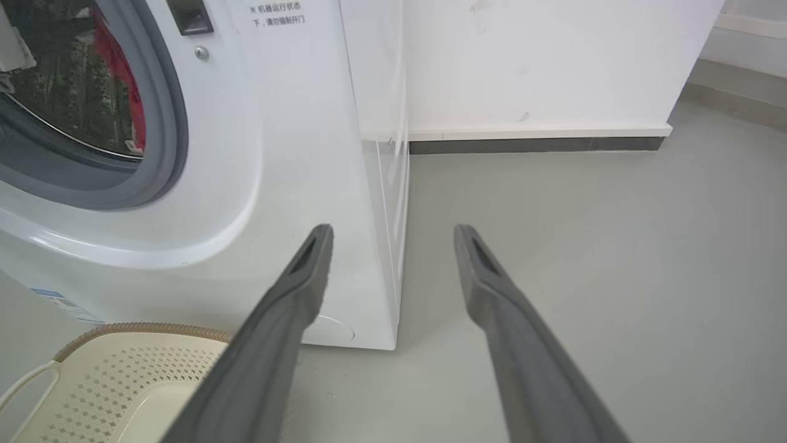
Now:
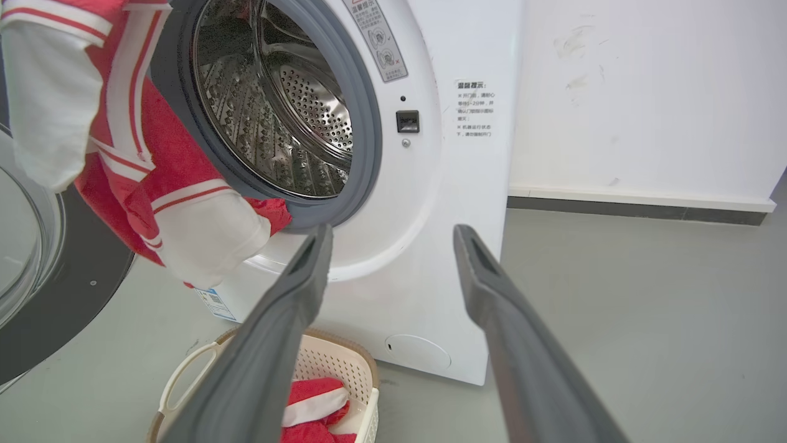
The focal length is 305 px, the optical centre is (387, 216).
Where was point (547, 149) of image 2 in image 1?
[455, 85]
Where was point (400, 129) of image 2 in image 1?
[184, 30]
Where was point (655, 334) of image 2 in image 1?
[565, 267]
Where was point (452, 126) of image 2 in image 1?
[243, 9]
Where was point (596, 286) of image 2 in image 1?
[508, 226]
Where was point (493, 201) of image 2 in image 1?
[339, 131]
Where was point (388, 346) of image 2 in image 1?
hidden
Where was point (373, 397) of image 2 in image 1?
hidden
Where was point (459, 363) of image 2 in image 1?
[364, 333]
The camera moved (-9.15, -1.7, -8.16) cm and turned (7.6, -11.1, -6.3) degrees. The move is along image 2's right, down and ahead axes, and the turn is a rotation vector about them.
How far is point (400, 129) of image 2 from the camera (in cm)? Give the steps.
In image 1: (184, 30)
Lens distortion: small
Corrected for the turn = (184, 30) rotated by (-7.6, 11.1, 6.3) degrees = (286, 81)
Shift in x = 286 - 400 = -114 px
Pixels from centre = 286 - 387 = -101 px
Depth = (focal length * move right - pixels from centre * move ahead) / shift = (305 * (-9.15) - (-101) * (-8.16)) / (-114) = (-2790.75 - 824.16) / (-114) = -3614.91 / (-114) = 31.7 cm
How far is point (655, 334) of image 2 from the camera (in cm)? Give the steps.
In image 1: (565, 267)
Lens distortion: too large to triangulate
Depth ≈ 56.9 cm
